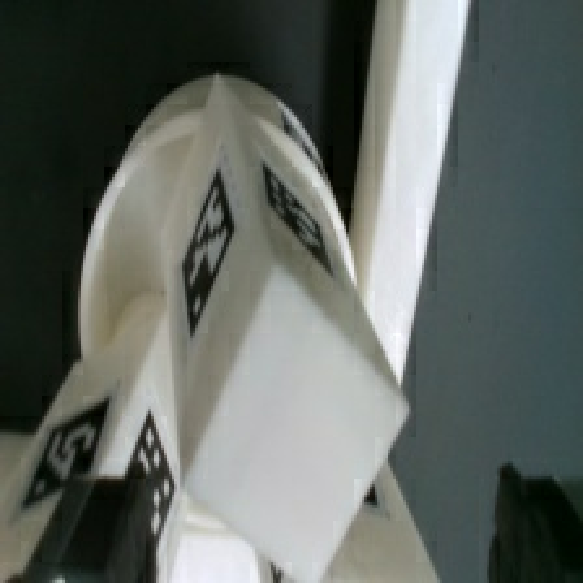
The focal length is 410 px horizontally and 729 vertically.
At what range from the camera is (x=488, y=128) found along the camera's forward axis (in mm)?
175

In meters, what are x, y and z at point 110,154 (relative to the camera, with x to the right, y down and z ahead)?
(-0.072, -0.029, 0.160)

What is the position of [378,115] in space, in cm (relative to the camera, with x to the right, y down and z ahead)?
(3.0, -3.5, 14.8)

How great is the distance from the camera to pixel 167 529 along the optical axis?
0.133m

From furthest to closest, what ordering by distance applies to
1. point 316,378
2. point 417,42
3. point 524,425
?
1. point 524,425
2. point 417,42
3. point 316,378

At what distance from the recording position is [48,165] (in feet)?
0.520

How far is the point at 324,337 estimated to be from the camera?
0.082 metres

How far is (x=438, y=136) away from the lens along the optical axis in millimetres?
140

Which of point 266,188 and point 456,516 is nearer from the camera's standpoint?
point 266,188

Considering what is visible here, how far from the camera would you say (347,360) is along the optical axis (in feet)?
0.274

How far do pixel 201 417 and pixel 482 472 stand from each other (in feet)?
0.629

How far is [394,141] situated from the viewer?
139 mm

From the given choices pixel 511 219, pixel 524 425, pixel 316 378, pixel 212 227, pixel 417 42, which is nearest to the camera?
pixel 316 378

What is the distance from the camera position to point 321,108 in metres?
0.165

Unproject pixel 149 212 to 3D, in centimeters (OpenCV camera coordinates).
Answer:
(-5.6, -1.6, 15.7)

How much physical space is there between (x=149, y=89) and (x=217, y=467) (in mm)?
102

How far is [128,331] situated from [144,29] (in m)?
0.062

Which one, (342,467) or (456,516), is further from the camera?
(456,516)

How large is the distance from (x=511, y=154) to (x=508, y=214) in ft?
0.053

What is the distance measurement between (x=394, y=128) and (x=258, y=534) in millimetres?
87

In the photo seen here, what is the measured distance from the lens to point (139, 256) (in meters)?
0.161

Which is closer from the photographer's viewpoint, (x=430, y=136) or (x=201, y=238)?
(x=201, y=238)

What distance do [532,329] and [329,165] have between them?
116 mm
